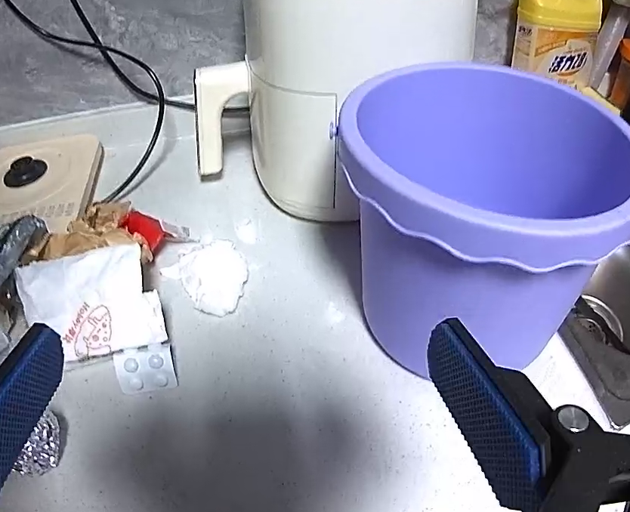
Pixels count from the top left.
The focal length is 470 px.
pixel (x=199, y=465)–pixel (x=371, y=3) distance (centimetres) ... 33.7
distant one of pixel (x=416, y=5), pixel (x=54, y=78) ... pixel (x=54, y=78)
line length pixel (x=257, y=105) to pixel (x=54, y=78) (centimetres) ... 29.3
distance camera to pixel (x=312, y=97) (centimetres) ... 34.9
